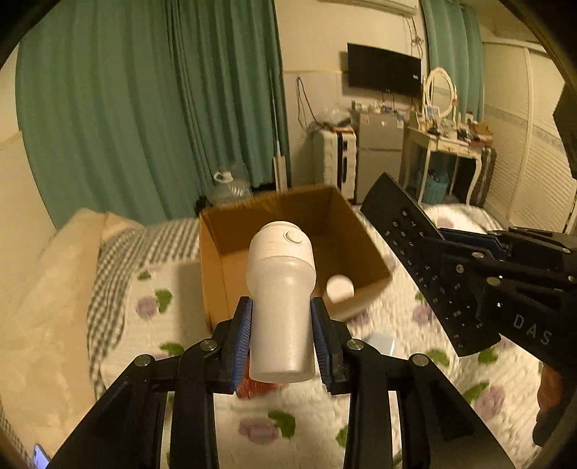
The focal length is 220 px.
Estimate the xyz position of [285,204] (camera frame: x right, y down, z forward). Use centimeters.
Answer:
(0.8, -6.6, 34.1)

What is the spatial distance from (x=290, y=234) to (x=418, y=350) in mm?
277

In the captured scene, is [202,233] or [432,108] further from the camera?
[432,108]

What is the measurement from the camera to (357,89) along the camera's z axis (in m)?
1.466

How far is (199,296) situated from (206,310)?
5.09 inches

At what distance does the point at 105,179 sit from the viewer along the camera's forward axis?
0.823 m

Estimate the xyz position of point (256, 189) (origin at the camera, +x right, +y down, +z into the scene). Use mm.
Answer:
(-233, -581, 2172)

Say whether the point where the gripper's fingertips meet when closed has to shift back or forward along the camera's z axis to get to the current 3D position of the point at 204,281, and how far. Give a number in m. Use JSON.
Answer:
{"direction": "forward", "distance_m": 0.105}

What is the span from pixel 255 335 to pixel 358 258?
0.245 metres

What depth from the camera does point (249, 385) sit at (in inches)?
9.23

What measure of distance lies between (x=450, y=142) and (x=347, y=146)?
0.924 meters

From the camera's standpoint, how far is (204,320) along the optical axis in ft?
1.000

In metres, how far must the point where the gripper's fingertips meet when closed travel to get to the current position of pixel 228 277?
0.243

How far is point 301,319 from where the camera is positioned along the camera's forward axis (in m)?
0.100

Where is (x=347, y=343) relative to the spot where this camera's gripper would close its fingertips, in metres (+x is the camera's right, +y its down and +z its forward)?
(0.027, 0.003, -0.052)

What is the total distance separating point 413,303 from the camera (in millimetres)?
302

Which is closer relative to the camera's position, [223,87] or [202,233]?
[202,233]

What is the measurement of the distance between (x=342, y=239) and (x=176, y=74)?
2046 mm

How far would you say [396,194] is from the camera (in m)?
0.135

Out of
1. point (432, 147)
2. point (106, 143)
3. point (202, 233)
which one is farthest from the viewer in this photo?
point (432, 147)

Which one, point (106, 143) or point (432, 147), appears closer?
point (106, 143)

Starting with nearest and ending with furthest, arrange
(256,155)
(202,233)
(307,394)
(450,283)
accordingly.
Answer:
(450,283) < (307,394) < (202,233) < (256,155)

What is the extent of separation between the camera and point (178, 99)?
147.8 cm

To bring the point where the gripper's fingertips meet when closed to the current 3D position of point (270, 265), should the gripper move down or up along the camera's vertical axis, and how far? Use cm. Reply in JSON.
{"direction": "up", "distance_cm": 2.5}

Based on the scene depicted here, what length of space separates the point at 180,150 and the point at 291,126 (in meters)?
0.984

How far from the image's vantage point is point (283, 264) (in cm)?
11.4

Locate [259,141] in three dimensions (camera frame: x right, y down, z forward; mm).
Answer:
(-195, -971, 1884)
